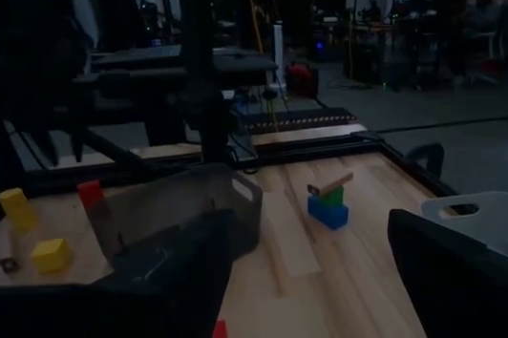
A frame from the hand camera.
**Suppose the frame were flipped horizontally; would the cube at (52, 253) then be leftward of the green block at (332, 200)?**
no

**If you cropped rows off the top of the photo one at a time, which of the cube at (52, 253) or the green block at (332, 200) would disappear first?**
the green block

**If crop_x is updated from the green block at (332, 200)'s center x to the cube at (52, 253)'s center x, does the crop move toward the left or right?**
left

